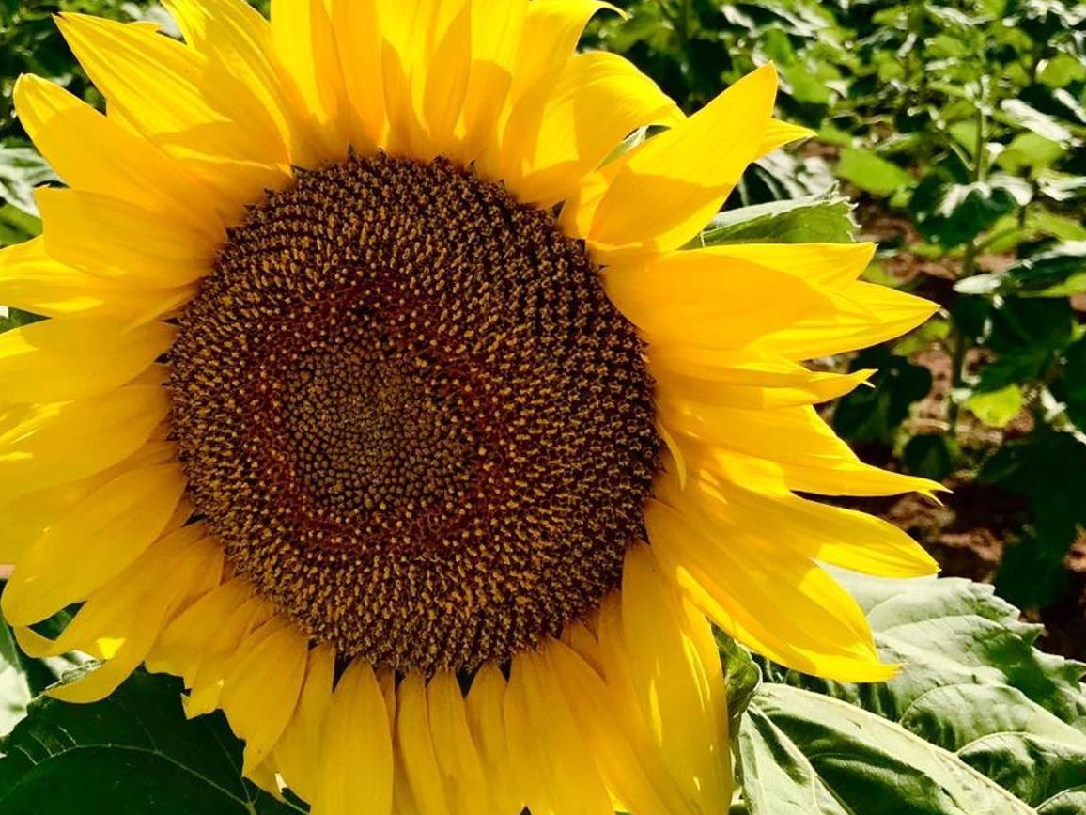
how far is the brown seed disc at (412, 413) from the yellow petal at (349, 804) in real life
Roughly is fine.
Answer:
Close to 4 inches.
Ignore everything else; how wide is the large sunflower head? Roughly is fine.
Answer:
Around 10 inches across.
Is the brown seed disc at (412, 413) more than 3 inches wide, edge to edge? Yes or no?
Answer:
Yes
